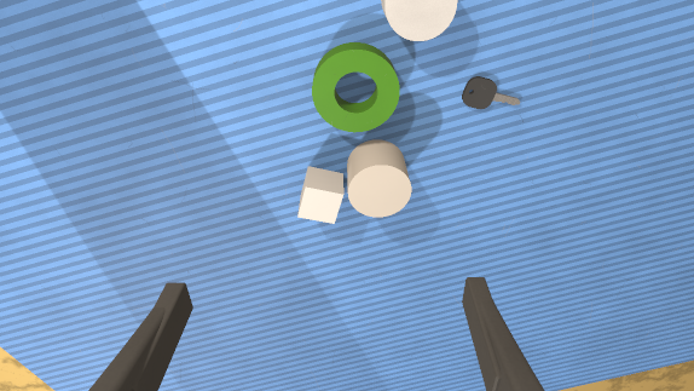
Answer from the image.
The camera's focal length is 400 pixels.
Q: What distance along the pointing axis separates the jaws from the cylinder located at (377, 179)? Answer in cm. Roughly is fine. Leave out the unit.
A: 17
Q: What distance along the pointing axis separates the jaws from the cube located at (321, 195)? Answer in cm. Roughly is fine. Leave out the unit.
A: 18
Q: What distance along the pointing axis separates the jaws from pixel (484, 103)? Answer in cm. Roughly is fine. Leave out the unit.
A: 21
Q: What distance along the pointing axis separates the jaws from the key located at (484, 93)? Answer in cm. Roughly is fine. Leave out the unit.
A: 21
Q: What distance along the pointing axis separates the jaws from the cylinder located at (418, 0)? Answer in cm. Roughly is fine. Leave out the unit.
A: 18
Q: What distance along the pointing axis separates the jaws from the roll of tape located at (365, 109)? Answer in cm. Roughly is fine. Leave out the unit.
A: 19
